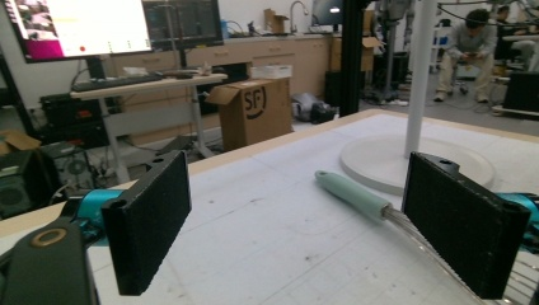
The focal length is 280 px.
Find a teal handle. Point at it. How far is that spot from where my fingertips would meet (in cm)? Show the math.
Where the fingertips would meet: pixel (293, 170), depth ≈ 11.4 cm
Teal handle: pixel (337, 184), depth ≈ 34.4 cm
Ahead = object depth − fingertip depth = 34.4 − 11.4 = 23.0 cm
Right of the fingertips ≈ 7.5 cm
Down from the fingertips ≈ 3.3 cm
Total distance = √(ahead² + right² + down²) = √(23.0² + 7.5² + 3.3²) = 24.4 cm
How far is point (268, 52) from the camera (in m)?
2.993
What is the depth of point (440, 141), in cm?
47.6
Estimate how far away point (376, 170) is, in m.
0.390
